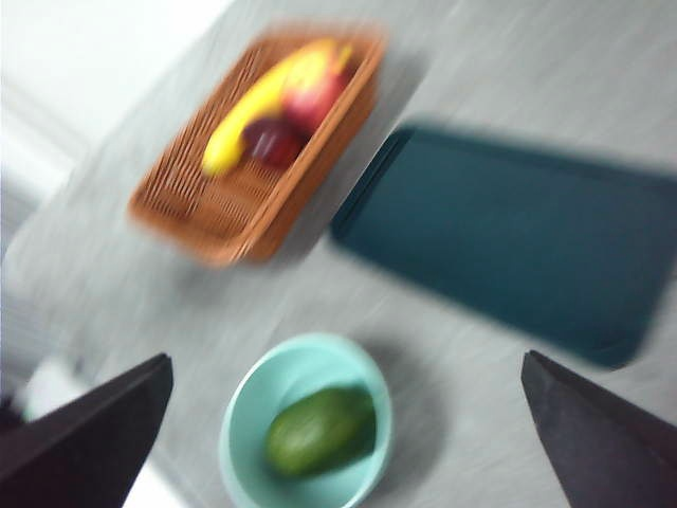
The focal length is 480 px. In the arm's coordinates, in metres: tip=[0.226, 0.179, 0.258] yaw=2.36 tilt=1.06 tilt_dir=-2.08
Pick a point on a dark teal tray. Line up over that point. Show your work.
Dark teal tray: at (553, 243)
Where the gripper would land: (510, 503)
Offset right in the picture ≈ 0.066 m
Offset up in the picture ≈ 0.170 m
Picture right, in the arm's axes = (cos(yaw), sin(yaw)) = (cos(2.36), sin(2.36)) = (-0.710, 0.704)
Picture up, in the arm's axes = (-sin(yaw), cos(yaw)) = (-0.704, -0.710)
Move = offset right × picture right + offset up × picture up = 0.066 × (-0.710, 0.704) + 0.170 × (-0.704, -0.710) = (-0.167, -0.074) m
Target = tip + move = (0.226, 0.179) + (-0.167, -0.074) = (0.059, 0.105) m
Distance to move = √((-0.167)² + (-0.074)²) = 0.183 m
Lined up already (within 0.02 m)? 0.183 ≥ 0.02, so no
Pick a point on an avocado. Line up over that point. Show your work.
Avocado: at (325, 431)
Where the gripper would land: (510, 503)
Offset right in the picture ≈ -0.098 m
Offset up in the picture ≈ 0.038 m
Picture right, in the arm's axes = (cos(yaw), sin(yaw)) = (cos(2.36), sin(2.36)) = (-0.710, 0.704)
Picture up, in the arm's axes = (-sin(yaw), cos(yaw)) = (-0.704, -0.710)
Move = offset right × picture right + offset up × picture up = -0.098 × (-0.710, 0.704) + 0.038 × (-0.704, -0.710) = (0.043, -0.096) m
Target = tip + move = (0.226, 0.179) + (0.043, -0.096) = (0.269, 0.083) m
Distance to move = √(0.043² + (-0.096)²) = 0.105 m
Lined up already (within 0.02 m)? 0.105 ≥ 0.02, so no
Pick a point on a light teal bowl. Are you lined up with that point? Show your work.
Light teal bowl: at (311, 362)
Where the gripper would land: (510, 503)
Offset right in the picture ≈ -0.119 m
Offset up in the picture ≈ 0.094 m
Picture right, in the arm's axes = (cos(yaw), sin(yaw)) = (cos(2.36), sin(2.36)) = (-0.710, 0.704)
Picture up, in the arm's axes = (-sin(yaw), cos(yaw)) = (-0.704, -0.710)
Move = offset right × picture right + offset up × picture up = -0.119 × (-0.710, 0.704) + 0.094 × (-0.704, -0.710) = (0.018, -0.151) m
Target = tip + move = (0.226, 0.179) + (0.018, -0.151) = (0.244, 0.028) m
Distance to move = √(0.018² + (-0.151)²) = 0.152 m
Lined up (within 0.02 m)? 0.152 ≥ 0.02, so no
